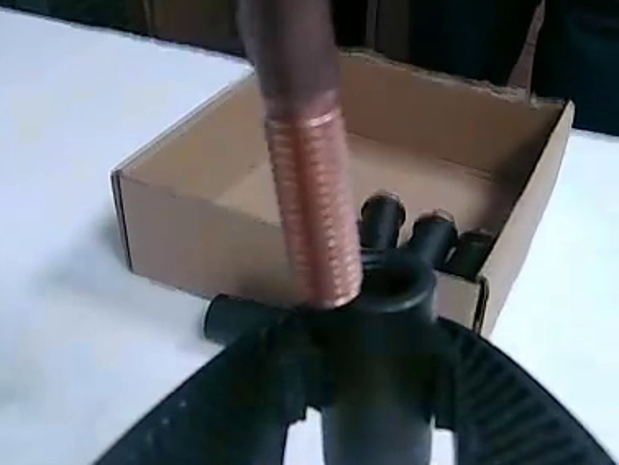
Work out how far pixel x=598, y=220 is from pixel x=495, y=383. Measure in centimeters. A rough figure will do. Somewhere around 28 centimeters.
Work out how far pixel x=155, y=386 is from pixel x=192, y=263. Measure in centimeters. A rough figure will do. Somewhere around 5 centimeters.
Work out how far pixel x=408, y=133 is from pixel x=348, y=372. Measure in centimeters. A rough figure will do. Somewhere around 29 centimeters.
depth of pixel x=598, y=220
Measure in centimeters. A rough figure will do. Pixel x=598, y=220 sits about 36 centimeters away.
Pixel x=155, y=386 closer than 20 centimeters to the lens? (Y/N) N.
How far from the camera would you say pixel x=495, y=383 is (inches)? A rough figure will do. Around 4 inches.
